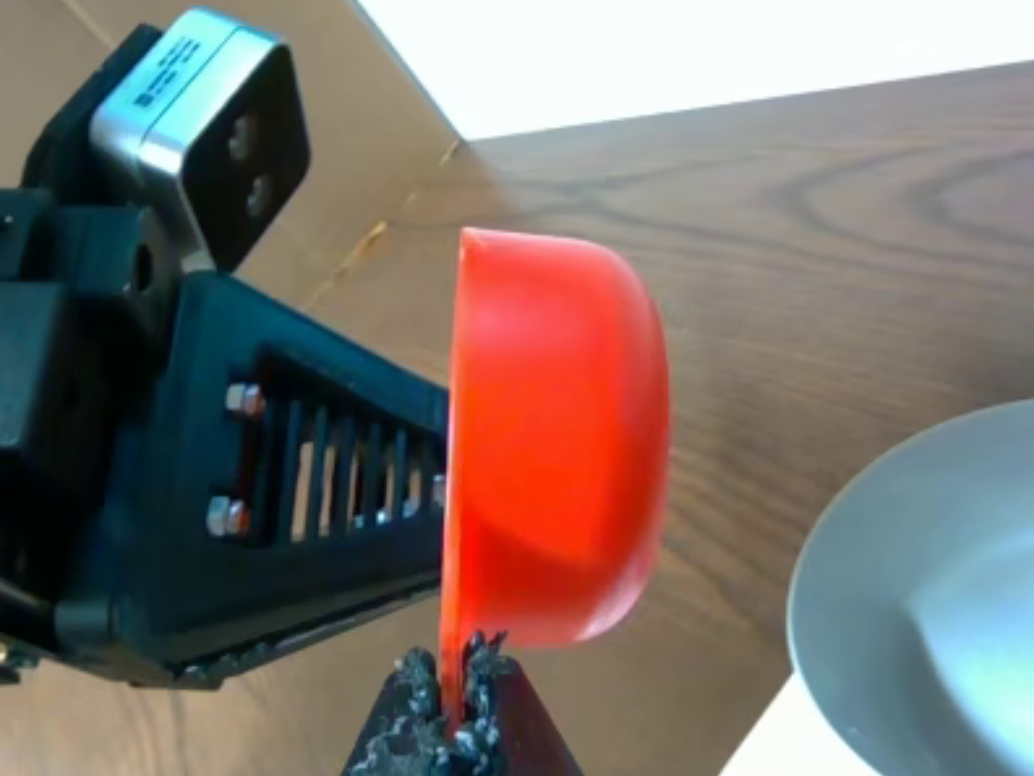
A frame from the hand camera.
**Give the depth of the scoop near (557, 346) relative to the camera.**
roughly 11.4 cm

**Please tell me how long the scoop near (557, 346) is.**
roughly 6.0 cm

